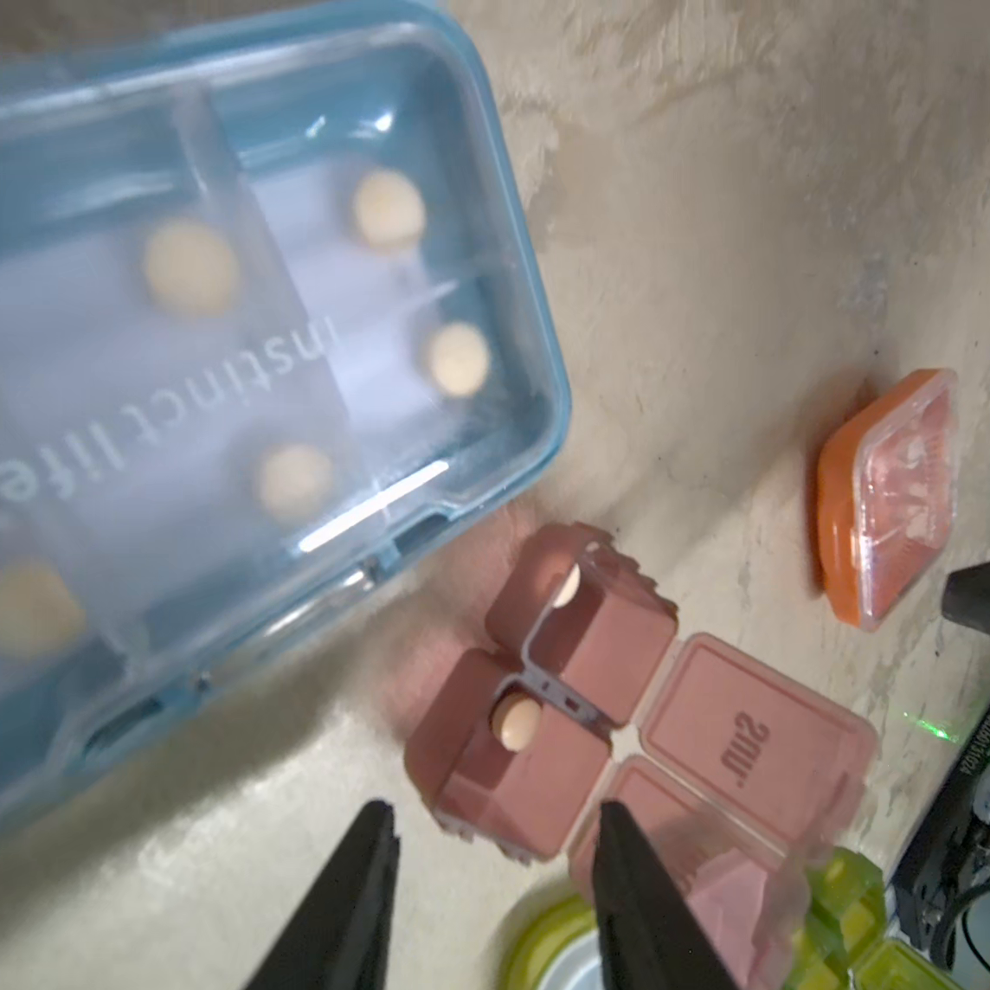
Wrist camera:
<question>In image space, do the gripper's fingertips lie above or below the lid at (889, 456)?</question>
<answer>below</answer>
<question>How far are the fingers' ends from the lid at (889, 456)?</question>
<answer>~168 millimetres</answer>
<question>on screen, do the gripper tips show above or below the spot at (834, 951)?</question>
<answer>above</answer>
